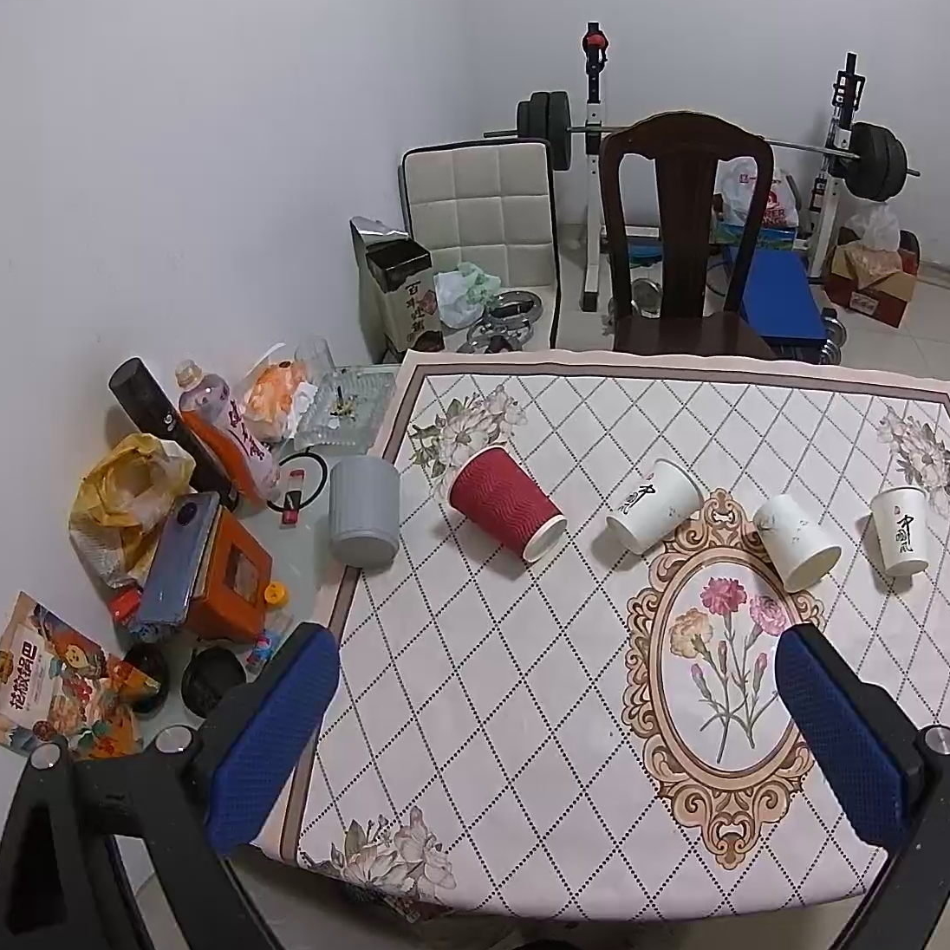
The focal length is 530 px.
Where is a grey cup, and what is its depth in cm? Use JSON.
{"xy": [364, 512], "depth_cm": 54.4}
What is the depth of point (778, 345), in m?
1.61
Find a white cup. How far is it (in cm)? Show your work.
Position in the image: (652, 506)
Edge pixels: (637, 489), (675, 528)
Apparent size = √((675 - 637)² + (528 - 489)²) = 54 px
Real size ≈ 5.8 cm
Distance from the camera = focal length × real size / apparent size = 530 × 5.8 / 54 = 56.9 cm
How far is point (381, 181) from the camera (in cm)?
116.3
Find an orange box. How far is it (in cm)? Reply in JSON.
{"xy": [225, 582], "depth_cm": 48.4}
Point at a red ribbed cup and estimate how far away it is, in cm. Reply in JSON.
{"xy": [504, 502], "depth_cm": 54.7}
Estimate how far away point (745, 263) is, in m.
1.26
